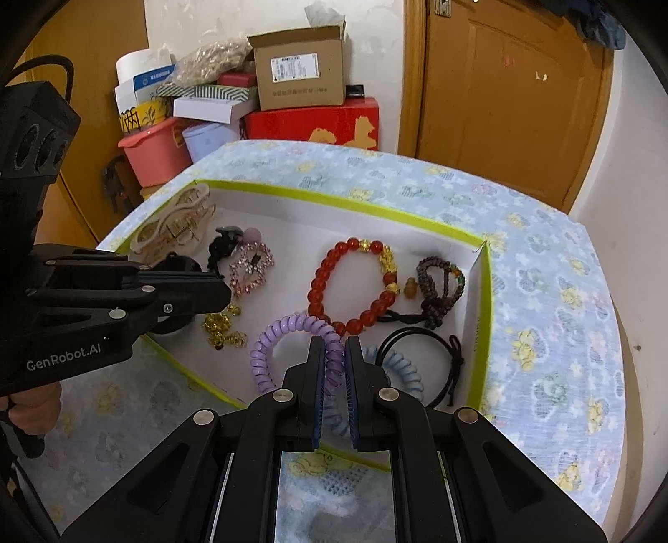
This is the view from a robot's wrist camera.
- The surface at [317, 189] — depth?
- 25.5 cm
- Which object lies further away from the lens, the surface at [346, 296] or the surface at [118, 308]?
- The surface at [346, 296]
- Find the depth of the surface at [258, 160].
- 31.8 cm
- Distance, the surface at [172, 418] to the surface at [327, 260]?
- 14.7 cm
- Out of the surface at [172, 418] and the surface at [327, 260], which one is the farther away?
- The surface at [327, 260]
- I want to know how far the surface at [370, 237] is from the camera.
- 19.4 cm
